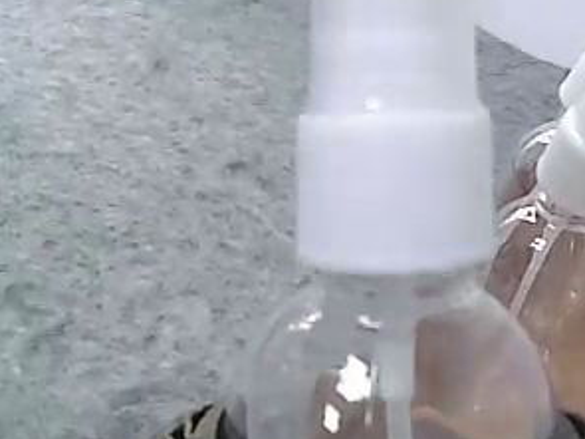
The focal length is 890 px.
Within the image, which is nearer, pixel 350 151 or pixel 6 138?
pixel 350 151

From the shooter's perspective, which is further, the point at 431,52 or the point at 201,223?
the point at 201,223

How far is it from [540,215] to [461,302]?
0.113m

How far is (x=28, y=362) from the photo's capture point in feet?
0.978

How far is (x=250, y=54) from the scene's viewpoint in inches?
20.29

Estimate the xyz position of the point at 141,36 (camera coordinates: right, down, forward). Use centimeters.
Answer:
(-8.3, -10.2, 51.6)

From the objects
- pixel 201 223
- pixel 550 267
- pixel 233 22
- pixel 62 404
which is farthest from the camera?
pixel 233 22

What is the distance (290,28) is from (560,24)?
167 mm

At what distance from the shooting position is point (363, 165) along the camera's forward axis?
3.81 inches

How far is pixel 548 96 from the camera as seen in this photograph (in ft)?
1.691

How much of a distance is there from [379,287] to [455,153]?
0.72 inches

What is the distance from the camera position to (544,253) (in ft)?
0.698

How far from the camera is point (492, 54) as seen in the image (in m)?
0.558

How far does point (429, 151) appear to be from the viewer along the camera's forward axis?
0.096 metres

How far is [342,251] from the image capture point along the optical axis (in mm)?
100

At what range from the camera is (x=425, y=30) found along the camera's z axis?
9.5 cm

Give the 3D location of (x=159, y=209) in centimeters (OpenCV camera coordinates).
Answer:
(-5.4, -0.4, 37.7)

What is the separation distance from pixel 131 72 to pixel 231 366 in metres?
0.223

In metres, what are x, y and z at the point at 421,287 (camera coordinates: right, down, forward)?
(0.015, 0.008, 0.102)

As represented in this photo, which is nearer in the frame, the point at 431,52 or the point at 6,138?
the point at 431,52

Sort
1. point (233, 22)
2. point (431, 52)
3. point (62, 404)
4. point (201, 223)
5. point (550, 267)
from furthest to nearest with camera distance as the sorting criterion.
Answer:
1. point (233, 22)
2. point (201, 223)
3. point (62, 404)
4. point (550, 267)
5. point (431, 52)

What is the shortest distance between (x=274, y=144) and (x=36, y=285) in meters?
0.143

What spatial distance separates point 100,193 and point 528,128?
23.1 centimetres
